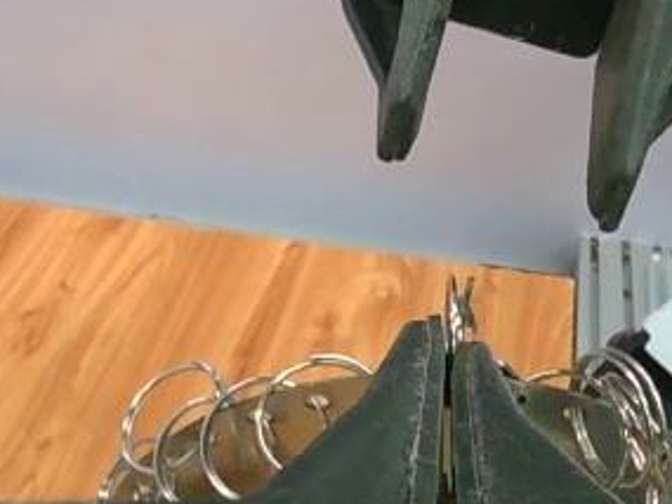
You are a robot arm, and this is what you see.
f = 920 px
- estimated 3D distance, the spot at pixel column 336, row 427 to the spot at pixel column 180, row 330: 67.7 cm
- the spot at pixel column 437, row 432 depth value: 10.0 cm
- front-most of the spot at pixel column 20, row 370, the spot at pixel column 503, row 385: the spot at pixel column 503, row 385
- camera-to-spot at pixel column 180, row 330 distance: 76.6 cm
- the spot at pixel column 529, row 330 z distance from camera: 76.4 cm
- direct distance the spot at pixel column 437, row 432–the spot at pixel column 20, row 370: 68.1 cm
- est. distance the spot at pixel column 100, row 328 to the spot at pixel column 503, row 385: 68.5 cm
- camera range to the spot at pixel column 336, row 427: 10.1 cm
